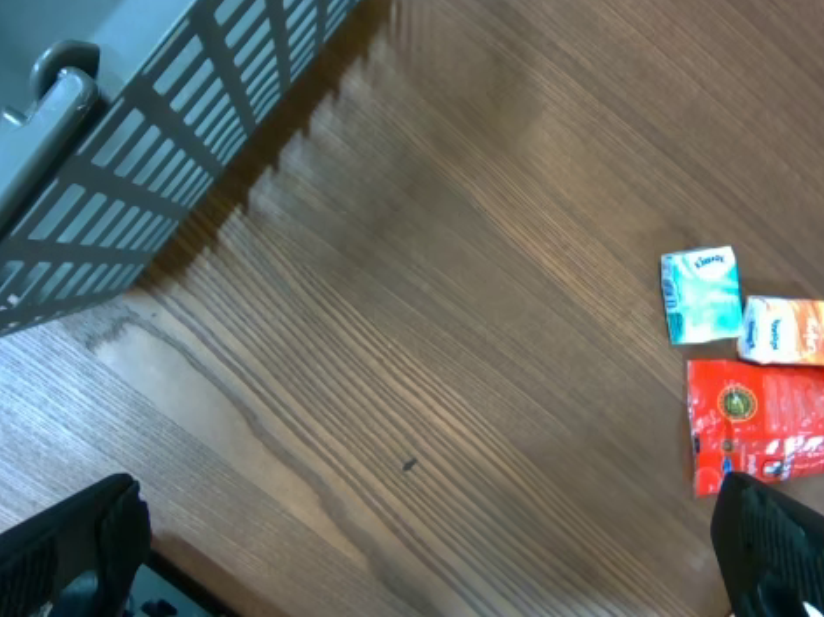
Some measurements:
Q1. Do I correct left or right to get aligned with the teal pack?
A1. Right.

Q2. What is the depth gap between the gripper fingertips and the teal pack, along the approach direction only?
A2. Approximately 33.1 centimetres.

